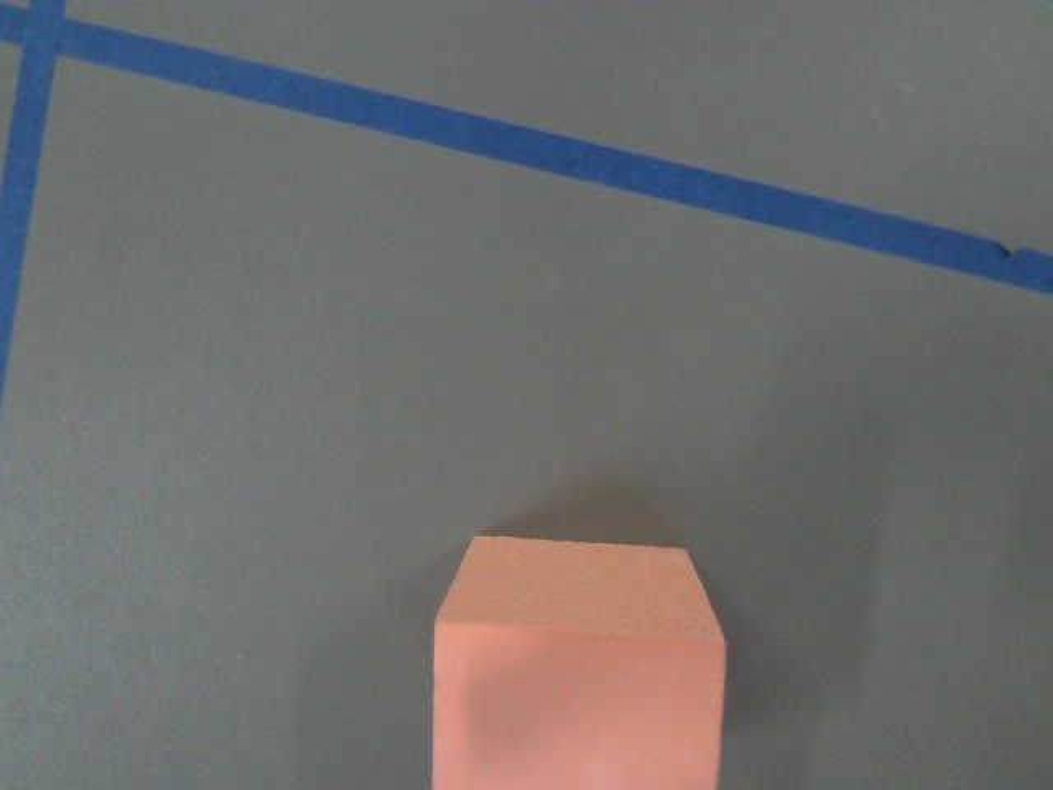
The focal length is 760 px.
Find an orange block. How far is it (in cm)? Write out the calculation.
Pixel: (579, 650)
Opposite edges: (435, 663), (724, 663)
Span in pixels = 724 - 435 = 289 px
Physical span ~ 5.4 cm
Depth = focal length * physical span / span in pixels = 760 * 5.4 / 289 = 14.2 cm
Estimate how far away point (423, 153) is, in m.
0.192
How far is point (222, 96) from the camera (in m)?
0.194
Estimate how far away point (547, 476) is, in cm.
20.1
